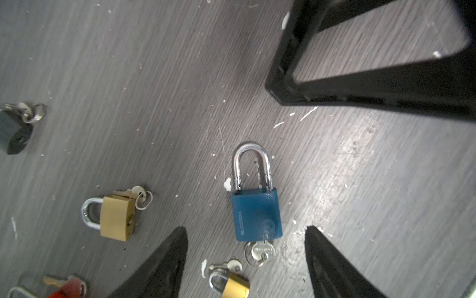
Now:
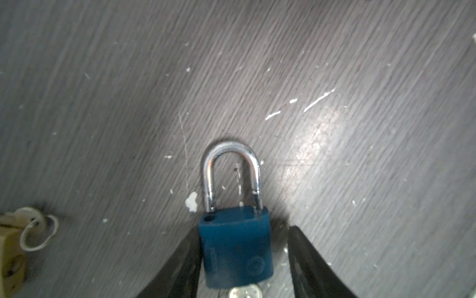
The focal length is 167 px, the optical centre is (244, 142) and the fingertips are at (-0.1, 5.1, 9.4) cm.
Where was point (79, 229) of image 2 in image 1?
[162, 201]
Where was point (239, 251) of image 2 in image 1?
[257, 215]
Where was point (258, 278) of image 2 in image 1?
[271, 236]
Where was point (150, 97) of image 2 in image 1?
[203, 119]
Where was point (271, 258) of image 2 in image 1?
[280, 223]
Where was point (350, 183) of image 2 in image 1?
[341, 170]
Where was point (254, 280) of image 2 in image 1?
[268, 237]
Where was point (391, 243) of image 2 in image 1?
[384, 221]
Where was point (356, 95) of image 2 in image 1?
[338, 106]
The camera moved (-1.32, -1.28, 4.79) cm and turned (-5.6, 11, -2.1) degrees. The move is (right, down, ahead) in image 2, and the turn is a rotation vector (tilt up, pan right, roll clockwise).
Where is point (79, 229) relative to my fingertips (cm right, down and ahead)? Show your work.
In image 1: (162, 201)
Lens distortion: small
Corrected for the turn = (162, 201) rotated by (5.6, -11, 2.1) degrees = (119, 185)
Disparity in y = 185 - 229 = -44 px
Pixels from centre = 185 - 142 = 43 px
Depth = (focal length * move down - pixels from centre * move ahead) / disparity = (167 * (-1.28) - 43 * 4.79) / (-44) = (-213.76 - 205.97) / (-44) = -419.73 / (-44) = 9.5 cm
Right of the camera: about -9.5 cm
Down from the camera: about 4.7 cm
Offset = (right, down, depth) - fingertips = (-9.5, 4.7, 9.5) - (-0.1, 5.1, 9.4) = (-9.4, -0.4, 0.1) cm
Between the fingers? no
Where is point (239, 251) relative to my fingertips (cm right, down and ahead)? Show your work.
In image 1: (257, 215)
Lens distortion: small
Corrected for the turn = (257, 215) rotated by (5.6, -11, 2.1) degrees = (223, 196)
Disparity in y = 196 - 251 = -55 px
Pixels from centre = 196 - 142 = 54 px
Depth = (focal length * move down - pixels from centre * move ahead) / disparity = (167 * (-1.28) - 54 * 4.79) / (-55) = (-213.76 - 258.66) / (-55) = -472.42 / (-55) = 8.6 cm
Right of the camera: about -0.2 cm
Down from the camera: about 5.3 cm
Offset = (right, down, depth) - fingertips = (-0.2, 5.3, 8.6) - (-0.1, 5.1, 9.4) = (-0.1, 0.2, -0.8) cm
Between the fingers? yes
